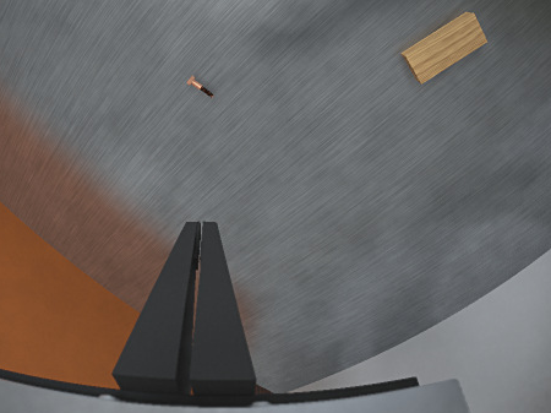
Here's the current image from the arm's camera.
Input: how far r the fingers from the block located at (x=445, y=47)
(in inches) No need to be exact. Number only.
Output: 12
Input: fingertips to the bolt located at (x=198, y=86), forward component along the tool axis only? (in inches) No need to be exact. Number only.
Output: 10
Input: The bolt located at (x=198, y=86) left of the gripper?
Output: Yes
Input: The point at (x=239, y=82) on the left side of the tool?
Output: No
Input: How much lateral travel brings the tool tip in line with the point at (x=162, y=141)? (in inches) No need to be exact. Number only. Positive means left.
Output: +3
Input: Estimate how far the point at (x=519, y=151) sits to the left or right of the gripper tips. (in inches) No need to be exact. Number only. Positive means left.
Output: -14
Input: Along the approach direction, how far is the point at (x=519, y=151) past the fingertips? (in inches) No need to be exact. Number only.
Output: 8
